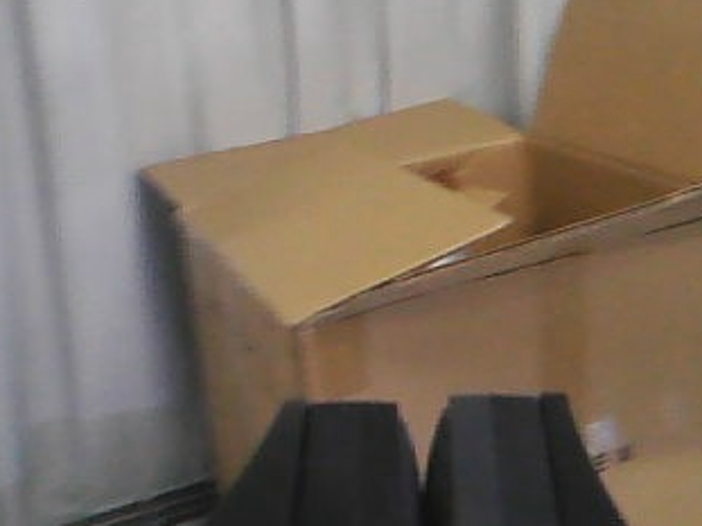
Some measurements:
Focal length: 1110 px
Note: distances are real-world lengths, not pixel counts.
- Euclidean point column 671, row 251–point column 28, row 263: 0.87 m
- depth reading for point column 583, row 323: 1.07 m
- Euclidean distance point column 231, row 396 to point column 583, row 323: 0.43 m
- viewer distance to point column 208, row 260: 1.24 m
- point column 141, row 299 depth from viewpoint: 1.61 m
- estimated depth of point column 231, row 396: 1.30 m
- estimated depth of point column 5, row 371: 1.53 m
